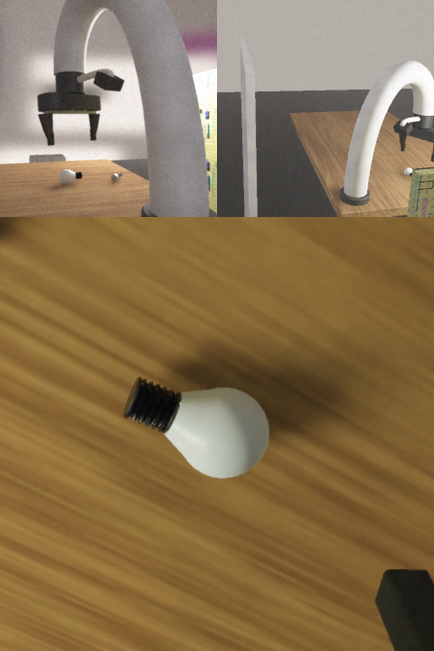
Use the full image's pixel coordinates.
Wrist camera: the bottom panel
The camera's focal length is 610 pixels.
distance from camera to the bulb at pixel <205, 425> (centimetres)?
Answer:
17.7
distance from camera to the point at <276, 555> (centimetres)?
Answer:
23.1
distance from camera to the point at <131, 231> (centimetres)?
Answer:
17.4
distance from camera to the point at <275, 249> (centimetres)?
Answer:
18.0
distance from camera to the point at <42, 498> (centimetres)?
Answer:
21.3
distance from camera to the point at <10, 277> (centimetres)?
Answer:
17.7
